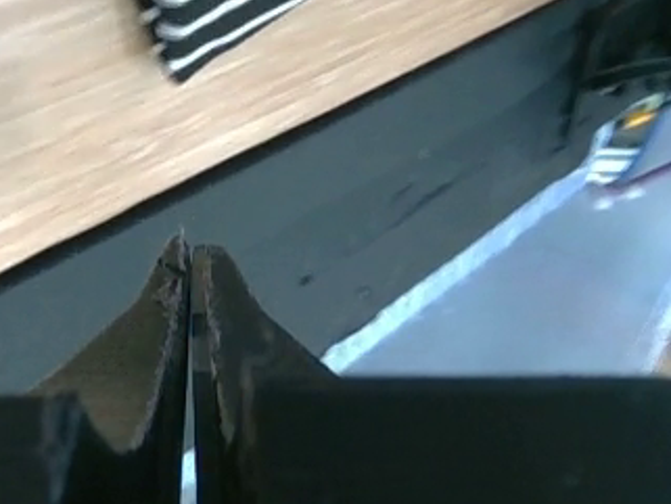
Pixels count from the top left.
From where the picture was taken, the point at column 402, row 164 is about 0.312 m away.
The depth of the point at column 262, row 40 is 0.222 m.
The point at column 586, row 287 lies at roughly 0.578 m from the camera.
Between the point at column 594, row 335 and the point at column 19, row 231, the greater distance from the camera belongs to the point at column 594, row 335.
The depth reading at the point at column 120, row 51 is 0.184 m.
